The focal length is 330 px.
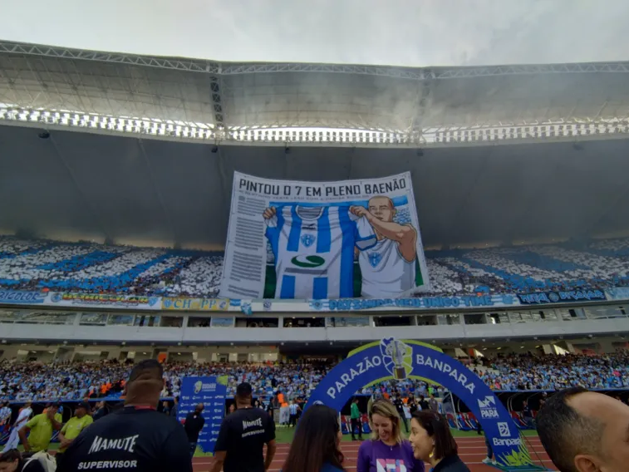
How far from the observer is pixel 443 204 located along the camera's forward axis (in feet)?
96.1

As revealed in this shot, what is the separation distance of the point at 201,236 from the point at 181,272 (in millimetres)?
4644

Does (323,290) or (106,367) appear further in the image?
(106,367)

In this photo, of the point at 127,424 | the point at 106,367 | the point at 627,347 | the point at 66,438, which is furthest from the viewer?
the point at 627,347

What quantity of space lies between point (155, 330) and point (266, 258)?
63.1ft

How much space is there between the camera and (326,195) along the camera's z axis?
10.2 meters

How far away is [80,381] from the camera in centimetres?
1858

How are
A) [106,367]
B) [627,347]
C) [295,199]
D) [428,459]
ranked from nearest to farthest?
[428,459] < [295,199] < [106,367] < [627,347]

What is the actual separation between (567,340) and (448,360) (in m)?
28.4

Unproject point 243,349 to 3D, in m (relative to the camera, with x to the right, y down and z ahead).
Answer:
(-6.22, 9.87, 28.95)

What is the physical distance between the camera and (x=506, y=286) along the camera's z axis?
1043 inches

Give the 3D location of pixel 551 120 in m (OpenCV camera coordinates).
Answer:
(19.25, -9.36, 26.99)

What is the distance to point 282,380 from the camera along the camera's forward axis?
63.8ft

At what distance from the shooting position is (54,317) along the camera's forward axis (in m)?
23.1

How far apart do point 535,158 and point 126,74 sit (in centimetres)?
3045

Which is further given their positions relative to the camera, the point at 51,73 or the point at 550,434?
the point at 51,73

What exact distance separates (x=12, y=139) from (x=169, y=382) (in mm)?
19774

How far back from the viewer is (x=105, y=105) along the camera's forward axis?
25.0 m

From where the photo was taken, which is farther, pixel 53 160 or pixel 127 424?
pixel 53 160

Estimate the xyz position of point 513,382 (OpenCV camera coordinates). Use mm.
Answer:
(9918, 7290, 16519)

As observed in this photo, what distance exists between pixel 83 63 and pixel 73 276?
15003 mm

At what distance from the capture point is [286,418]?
1407 centimetres

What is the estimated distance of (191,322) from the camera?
26.5 m
